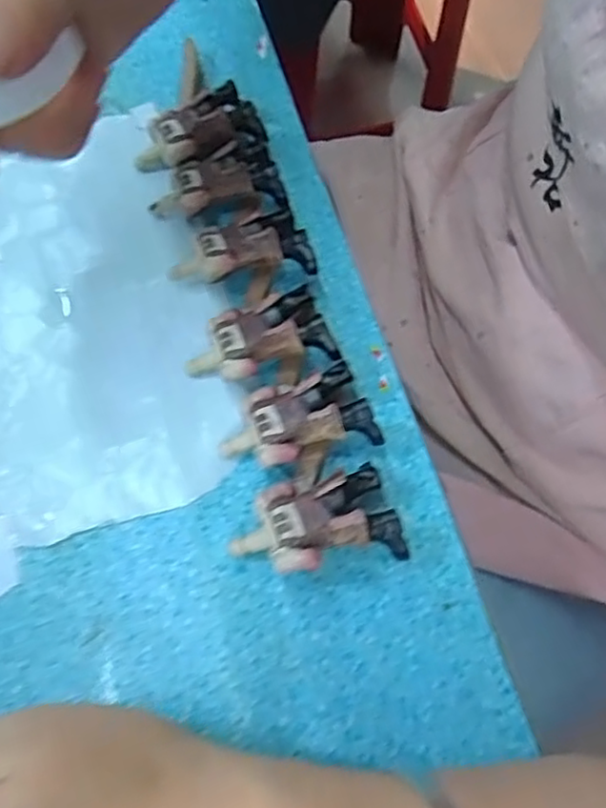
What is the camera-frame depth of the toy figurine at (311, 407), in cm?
25.3
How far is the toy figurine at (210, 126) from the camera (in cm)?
30.6
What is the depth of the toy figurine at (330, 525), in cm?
23.7
